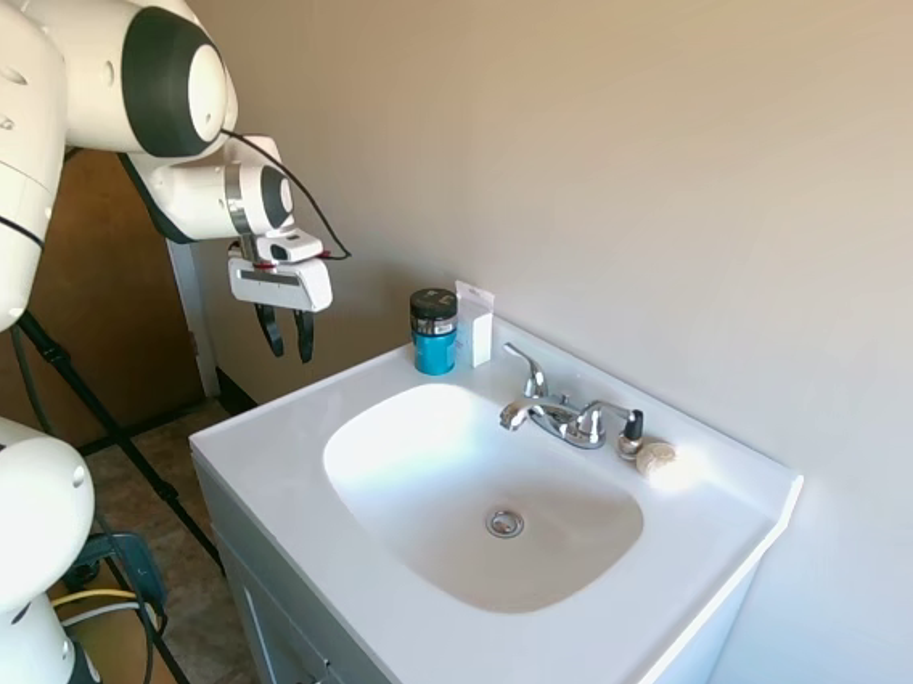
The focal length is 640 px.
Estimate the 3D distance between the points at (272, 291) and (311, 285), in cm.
9.3
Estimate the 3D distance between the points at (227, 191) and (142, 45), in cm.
40.5
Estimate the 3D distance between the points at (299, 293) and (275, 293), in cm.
5.7
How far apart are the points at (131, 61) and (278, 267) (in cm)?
52.5
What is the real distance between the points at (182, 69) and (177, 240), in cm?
45.6
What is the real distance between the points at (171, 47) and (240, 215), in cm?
41.3
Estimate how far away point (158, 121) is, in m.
0.454
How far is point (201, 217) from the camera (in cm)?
83.4
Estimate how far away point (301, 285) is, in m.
0.957
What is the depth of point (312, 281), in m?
0.950
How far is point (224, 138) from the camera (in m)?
0.666
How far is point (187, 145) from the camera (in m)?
0.477
